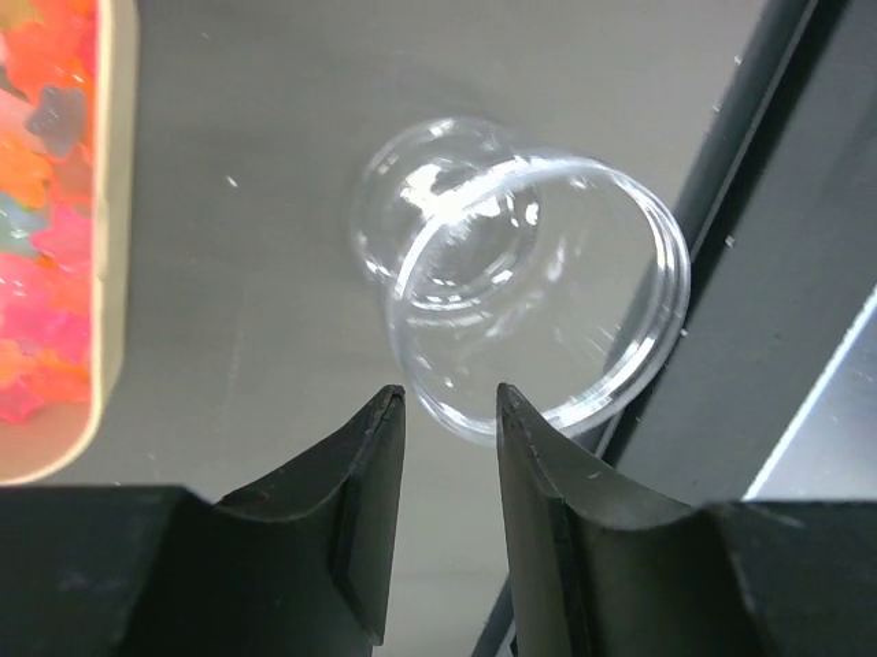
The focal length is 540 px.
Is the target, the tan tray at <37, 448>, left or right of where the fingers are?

left

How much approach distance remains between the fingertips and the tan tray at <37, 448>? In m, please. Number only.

0.005

